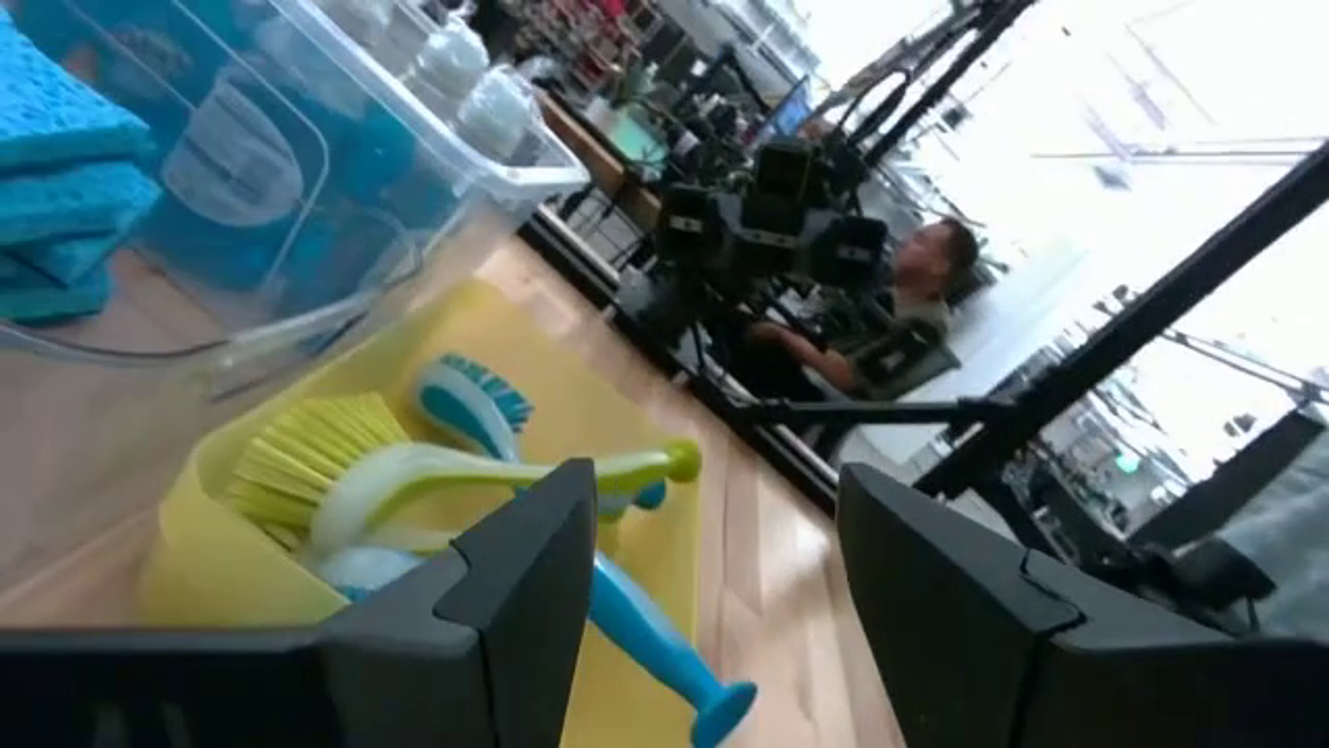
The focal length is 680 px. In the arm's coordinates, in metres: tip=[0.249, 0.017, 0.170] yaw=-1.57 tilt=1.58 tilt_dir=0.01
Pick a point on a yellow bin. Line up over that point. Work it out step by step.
Yellow bin: pixel (223, 580)
Spot straight below the gripper: below the picture
Offset right in the picture ≈ -0.060 m
Offset up in the picture ≈ 0.060 m
Picture right, in the arm's axes = (cos(yaw), sin(yaw)) = (cos(-1.57), sin(-1.57)) = (0.001, -1.000)
Picture up, in the arm's axes = (-sin(yaw), cos(yaw)) = (1.000, 0.001)
Move = offset right × picture right + offset up × picture up = -0.060 × (0.001, -1.000) + 0.060 × (1.000, 0.001) = (0.060, 0.060) m
Goal = tip + move = (0.249, 0.017) + (0.060, 0.060) = (0.309, 0.077) m
Distance to move = √(0.060² + 0.060²) = 0.085 m
Already lined up (within 0.02 m)? 0.085 ≥ 0.02, so no
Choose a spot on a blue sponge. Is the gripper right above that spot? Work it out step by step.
Blue sponge: pixel (63, 125)
Spot straight below the gripper: below the picture
Offset right in the picture ≈ -0.188 m
Offset up in the picture ≈ 0.124 m
Picture right, in the arm's axes = (cos(yaw), sin(yaw)) = (cos(-1.57), sin(-1.57)) = (0.001, -1.000)
Picture up, in the arm's axes = (-sin(yaw), cos(yaw)) = (1.000, 0.001)
Move = offset right × picture right + offset up × picture up = -0.188 × (0.001, -1.000) + 0.124 × (1.000, 0.001) = (0.124, 0.188) m
Goal = tip + move = (0.249, 0.017) + (0.124, 0.188) = (0.373, 0.205) m
Distance to move = √(0.124² + 0.188²) = 0.225 m
Lined up (within 0.02 m)? 0.225 ≥ 0.02, so no
